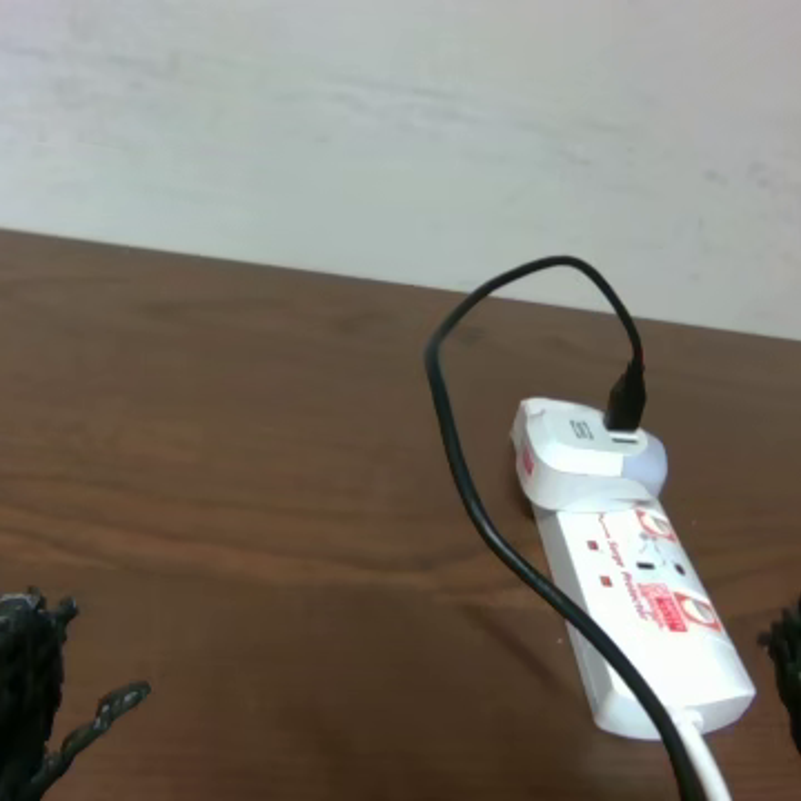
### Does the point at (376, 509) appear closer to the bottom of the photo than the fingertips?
no

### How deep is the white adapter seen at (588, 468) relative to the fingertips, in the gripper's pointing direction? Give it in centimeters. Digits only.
22.6

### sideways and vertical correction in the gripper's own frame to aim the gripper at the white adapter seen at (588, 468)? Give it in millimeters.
84 to the right, 102 down

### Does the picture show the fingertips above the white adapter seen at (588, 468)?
no

